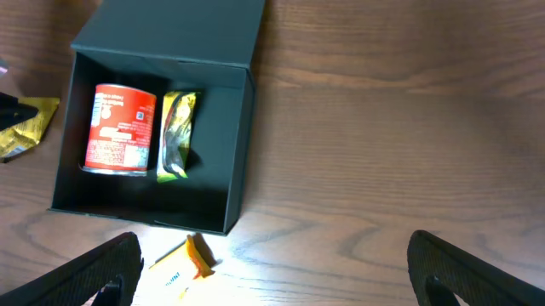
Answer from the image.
Prompt: To get to the yellow wrapper @ (20,136), must the yellow-green snack packet @ (179,100) move right or left in the picture?
Response: left

Prompt: Is the hand placed to the right of the can @ (123,107)?
Response: Yes

Prompt: Picture the gripper moving 10 cm forward the way it points: would its fingertips end up past the yellow wrapper @ (20,136)?
Response: No

